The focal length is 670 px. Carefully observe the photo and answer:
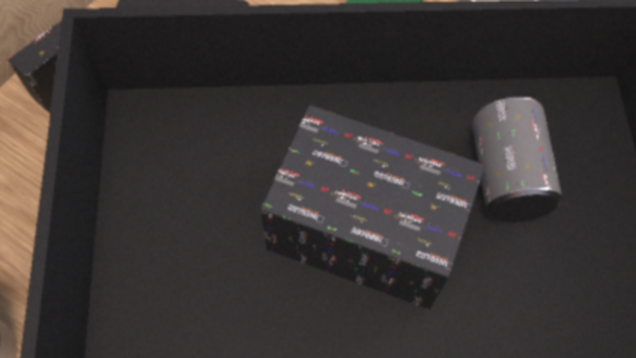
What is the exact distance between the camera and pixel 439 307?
0.646 m

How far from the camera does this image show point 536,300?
651mm

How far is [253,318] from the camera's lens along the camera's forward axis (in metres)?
0.640

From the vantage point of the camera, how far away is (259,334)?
63.2 centimetres

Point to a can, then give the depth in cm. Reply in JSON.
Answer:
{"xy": [516, 160], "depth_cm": 64.1}

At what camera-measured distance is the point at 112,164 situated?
28.16 inches

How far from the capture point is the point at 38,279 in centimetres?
53.4

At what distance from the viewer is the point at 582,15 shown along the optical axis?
68.2 centimetres

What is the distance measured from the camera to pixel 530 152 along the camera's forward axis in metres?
0.643
